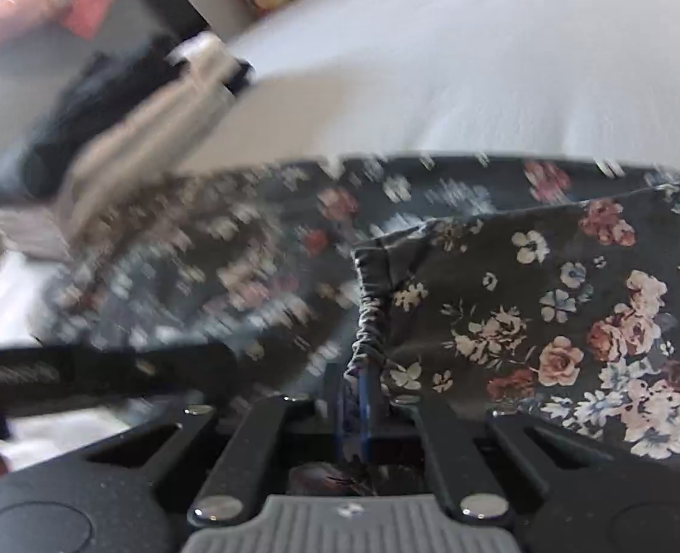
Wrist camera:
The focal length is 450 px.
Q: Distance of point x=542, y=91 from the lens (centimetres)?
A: 33.2 cm
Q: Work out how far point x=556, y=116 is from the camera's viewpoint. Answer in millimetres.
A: 302 mm
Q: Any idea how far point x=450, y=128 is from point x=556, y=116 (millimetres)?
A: 86 mm
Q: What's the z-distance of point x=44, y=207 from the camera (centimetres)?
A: 36.3 cm
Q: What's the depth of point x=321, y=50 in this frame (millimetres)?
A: 604 mm
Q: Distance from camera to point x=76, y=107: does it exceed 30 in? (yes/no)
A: No
